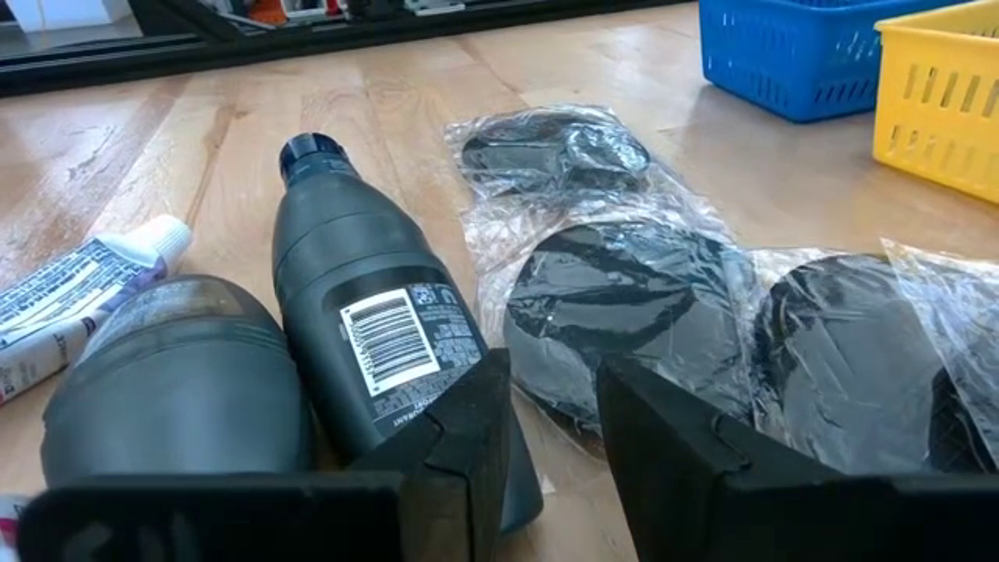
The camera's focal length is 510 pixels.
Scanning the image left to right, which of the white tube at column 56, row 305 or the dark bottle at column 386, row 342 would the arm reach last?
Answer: the dark bottle
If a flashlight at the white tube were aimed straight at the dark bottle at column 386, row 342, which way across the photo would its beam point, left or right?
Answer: right
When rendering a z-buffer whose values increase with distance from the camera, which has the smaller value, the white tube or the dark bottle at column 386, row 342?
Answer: the dark bottle
